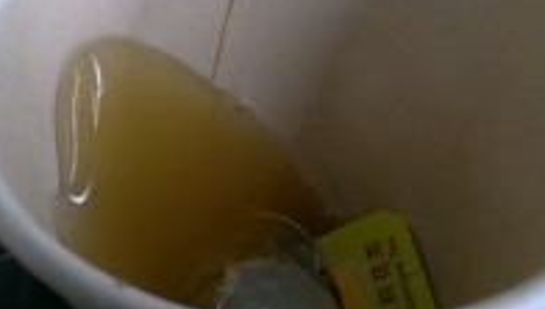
point-to-point distance the surface at (112, 37)–the cup seen at (410, 87) (m): 0.05
the surface at (432, 73) or the surface at (318, 140) farther away: surface at (318, 140)
the cup seen at (410, 87) camera range (m): 0.10
the surface at (476, 57) depth from viewpoint (m): 0.09
depth at the surface at (285, 26) (m): 0.10
the surface at (518, 37) camera distance (m): 0.08
